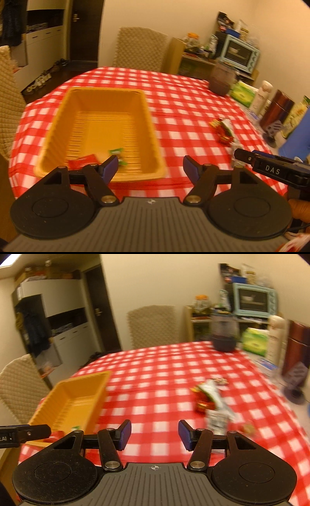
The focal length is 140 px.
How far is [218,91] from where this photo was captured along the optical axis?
66.1cm

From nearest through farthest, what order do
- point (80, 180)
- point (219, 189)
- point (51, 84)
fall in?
point (80, 180)
point (219, 189)
point (51, 84)

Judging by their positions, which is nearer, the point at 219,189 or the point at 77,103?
the point at 219,189

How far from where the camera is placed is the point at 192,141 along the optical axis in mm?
378

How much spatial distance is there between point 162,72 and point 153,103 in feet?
3.75

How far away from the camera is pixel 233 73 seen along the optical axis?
1.983ft

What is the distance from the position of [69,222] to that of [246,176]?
0.334 ft

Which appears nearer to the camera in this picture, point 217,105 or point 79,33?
point 217,105

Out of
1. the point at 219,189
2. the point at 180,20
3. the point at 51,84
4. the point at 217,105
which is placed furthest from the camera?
the point at 51,84

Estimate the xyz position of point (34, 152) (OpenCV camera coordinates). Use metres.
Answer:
(-0.268, 0.069, 0.247)

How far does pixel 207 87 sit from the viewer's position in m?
0.73

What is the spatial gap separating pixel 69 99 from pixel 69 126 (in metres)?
0.07

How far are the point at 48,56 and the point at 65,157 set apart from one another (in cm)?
271.2

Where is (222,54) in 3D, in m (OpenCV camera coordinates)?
(0.684, -0.641, 1.141)

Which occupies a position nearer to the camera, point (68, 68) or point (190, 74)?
point (190, 74)

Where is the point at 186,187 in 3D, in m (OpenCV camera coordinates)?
(0.071, 0.134, 0.267)

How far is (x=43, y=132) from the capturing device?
29.5cm

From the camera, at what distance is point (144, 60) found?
122.3 cm

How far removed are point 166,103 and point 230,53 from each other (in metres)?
1.13

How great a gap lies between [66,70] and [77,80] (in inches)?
96.14

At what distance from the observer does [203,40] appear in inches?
51.56

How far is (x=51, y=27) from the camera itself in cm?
171.2

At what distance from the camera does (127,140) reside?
340mm
